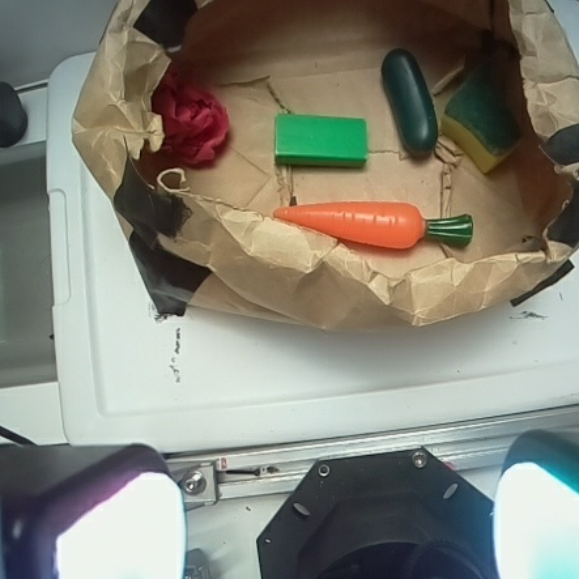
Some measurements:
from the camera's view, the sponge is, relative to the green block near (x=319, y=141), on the right.
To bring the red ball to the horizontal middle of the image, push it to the right.
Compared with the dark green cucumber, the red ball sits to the left in the photo.
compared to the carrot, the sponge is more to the right in this shot.
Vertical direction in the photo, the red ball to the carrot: down.
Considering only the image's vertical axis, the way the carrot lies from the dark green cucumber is down.
